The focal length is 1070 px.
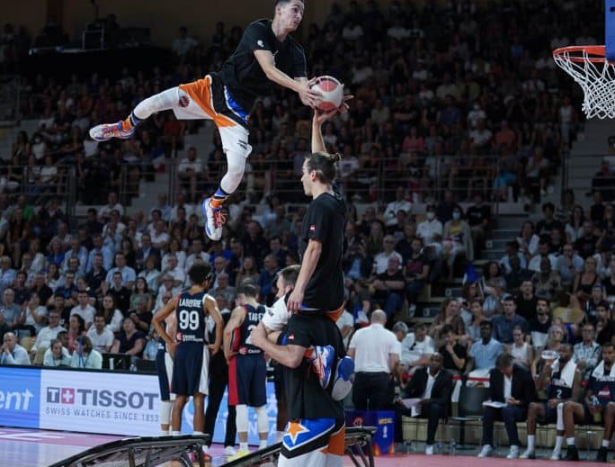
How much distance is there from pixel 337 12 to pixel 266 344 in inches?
743

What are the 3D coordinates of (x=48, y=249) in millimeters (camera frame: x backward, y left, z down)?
(-20846, 5039, 314)

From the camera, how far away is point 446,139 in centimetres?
1989

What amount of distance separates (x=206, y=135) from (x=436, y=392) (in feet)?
36.5

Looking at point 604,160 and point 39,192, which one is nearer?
point 604,160

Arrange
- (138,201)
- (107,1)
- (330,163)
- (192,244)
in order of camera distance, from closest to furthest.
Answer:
(330,163) < (192,244) < (138,201) < (107,1)

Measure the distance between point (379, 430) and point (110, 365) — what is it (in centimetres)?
425

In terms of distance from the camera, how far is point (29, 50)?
27.5 metres

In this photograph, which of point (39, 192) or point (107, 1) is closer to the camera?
point (39, 192)

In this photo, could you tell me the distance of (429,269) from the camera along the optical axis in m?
17.4

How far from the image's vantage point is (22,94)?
26.4 meters

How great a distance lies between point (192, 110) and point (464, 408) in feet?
27.5

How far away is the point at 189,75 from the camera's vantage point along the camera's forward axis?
24648 millimetres

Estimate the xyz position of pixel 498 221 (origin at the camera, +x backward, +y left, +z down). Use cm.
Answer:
(-1870, -333, -20)

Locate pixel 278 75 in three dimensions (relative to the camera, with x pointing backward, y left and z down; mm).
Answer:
(-6537, 178, -965)

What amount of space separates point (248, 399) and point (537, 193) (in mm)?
8316

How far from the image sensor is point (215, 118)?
724 cm

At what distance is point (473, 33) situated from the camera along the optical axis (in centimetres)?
2161

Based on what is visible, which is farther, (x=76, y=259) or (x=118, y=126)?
(x=76, y=259)

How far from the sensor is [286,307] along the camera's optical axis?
640cm

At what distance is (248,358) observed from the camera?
1228 cm

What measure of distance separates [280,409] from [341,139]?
8.28 metres

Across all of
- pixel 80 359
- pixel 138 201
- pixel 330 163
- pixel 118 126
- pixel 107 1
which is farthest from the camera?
pixel 107 1
